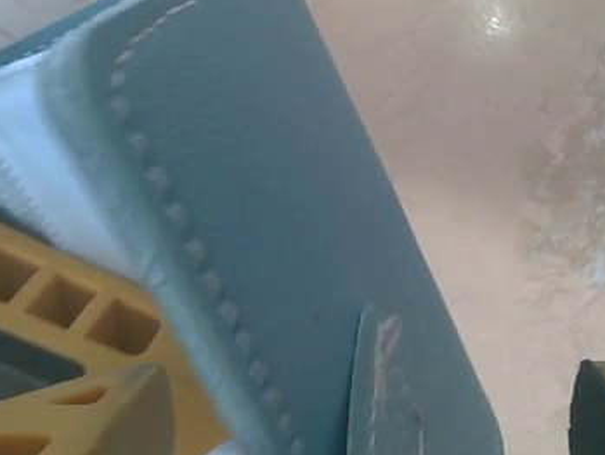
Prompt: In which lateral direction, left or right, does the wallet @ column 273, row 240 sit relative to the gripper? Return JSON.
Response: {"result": "left"}

